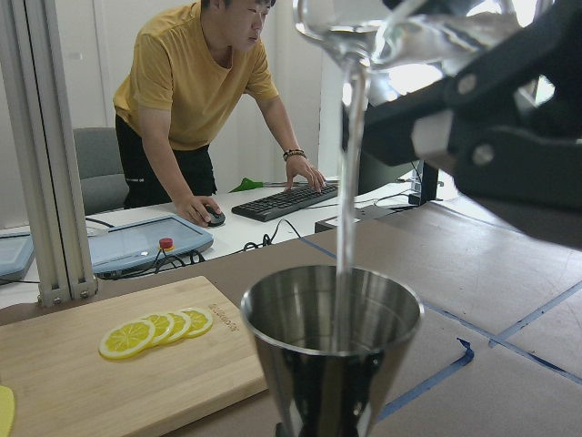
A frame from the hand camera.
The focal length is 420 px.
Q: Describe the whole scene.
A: In the foreground, a clear liquid streams into a shiny metallic cup beside a board with yellow lemon slices on it. Dark gripper parts are at the upper right, and blue tape lines mark the brown work surface. Behind, a person in a yellow T-shirt leans over a white desk, using a mouse and keyboard.
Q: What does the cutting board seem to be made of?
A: It seems to be made of light-coloured wood.
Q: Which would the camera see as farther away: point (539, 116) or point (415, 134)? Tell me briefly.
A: Depth comparison of point (539, 116) and point (415, 134): the farther is point (415, 134).
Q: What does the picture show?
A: A clear liquid is being poured from a transparent container held by a black robotic gripper into a shiny cup, while a person works at a computer behind.
